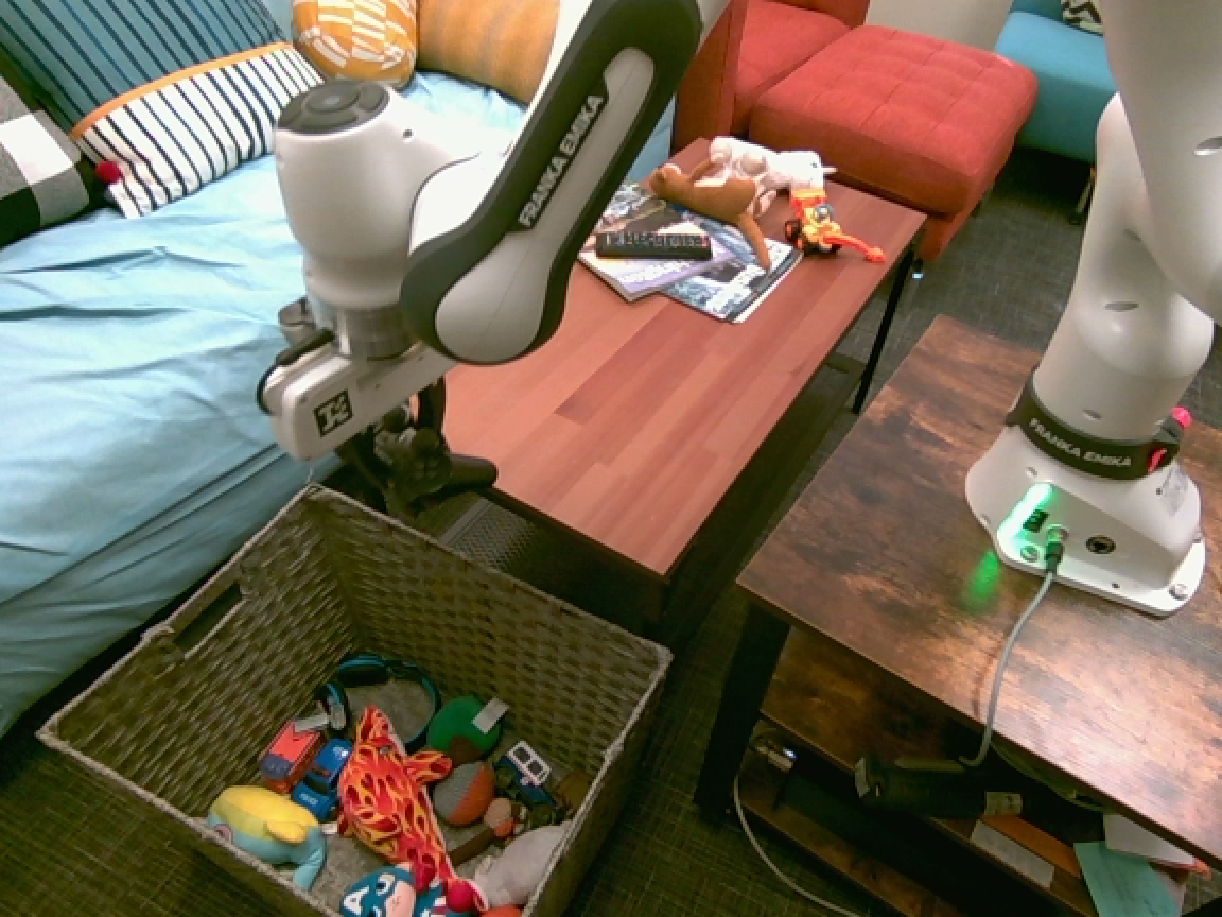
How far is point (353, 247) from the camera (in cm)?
54.7
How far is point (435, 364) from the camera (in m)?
0.70
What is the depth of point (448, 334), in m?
0.52
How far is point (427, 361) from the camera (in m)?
0.69
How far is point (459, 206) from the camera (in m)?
0.52
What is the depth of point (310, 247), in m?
0.55
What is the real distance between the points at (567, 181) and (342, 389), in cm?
27.2
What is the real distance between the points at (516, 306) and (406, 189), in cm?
12.3
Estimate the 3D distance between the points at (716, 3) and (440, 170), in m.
0.21
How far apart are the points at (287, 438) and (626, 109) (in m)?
0.36
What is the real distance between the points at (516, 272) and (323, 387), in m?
0.21
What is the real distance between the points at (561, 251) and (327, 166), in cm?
15.4
